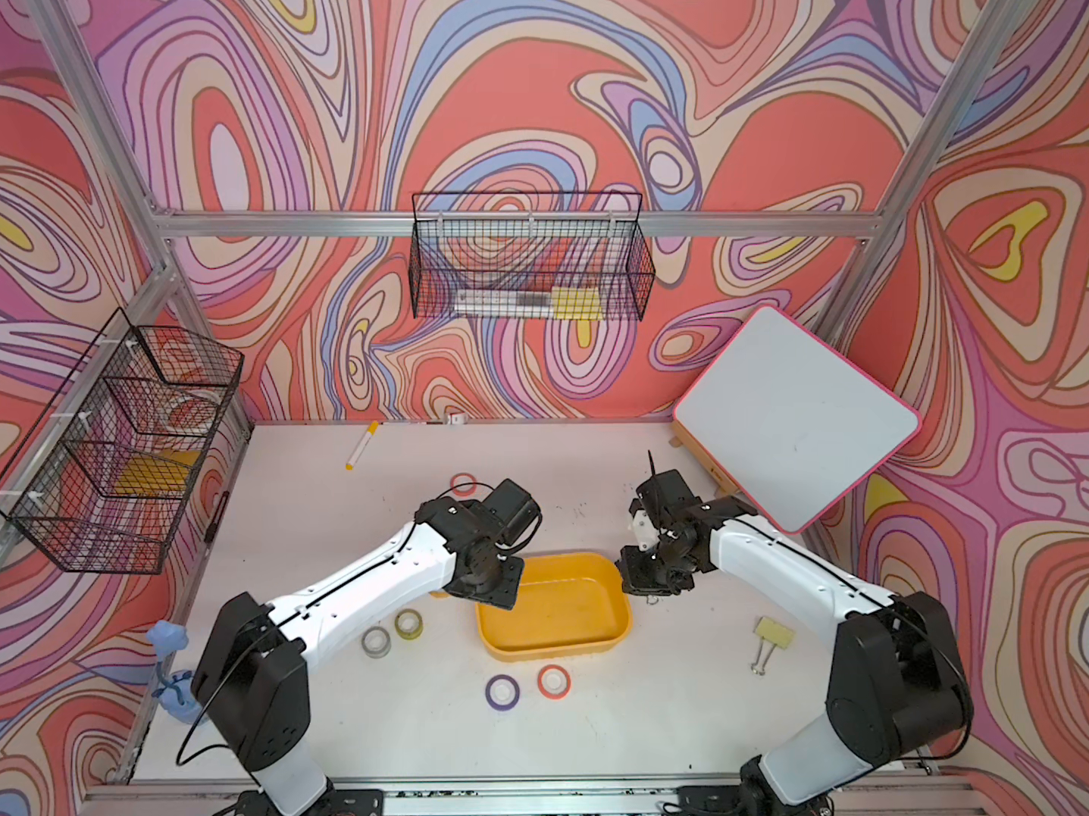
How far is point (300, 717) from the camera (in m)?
0.463
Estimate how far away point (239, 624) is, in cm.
45.1
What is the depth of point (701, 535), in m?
0.637
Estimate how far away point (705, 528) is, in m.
0.628
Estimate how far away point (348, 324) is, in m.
1.080
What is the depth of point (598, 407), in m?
1.239
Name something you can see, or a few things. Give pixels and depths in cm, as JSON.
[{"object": "clear grey tape roll", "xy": [375, 640], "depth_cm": 90.7}, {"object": "items in back basket", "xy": [472, 301], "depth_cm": 83.3}, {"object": "yellow block in left basket", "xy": [151, 471], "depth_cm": 72.4}, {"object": "white board pink edge", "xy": [799, 433], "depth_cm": 97.8}, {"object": "purple tape roll", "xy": [502, 692], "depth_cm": 85.7}]
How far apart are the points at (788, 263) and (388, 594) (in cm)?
93.1
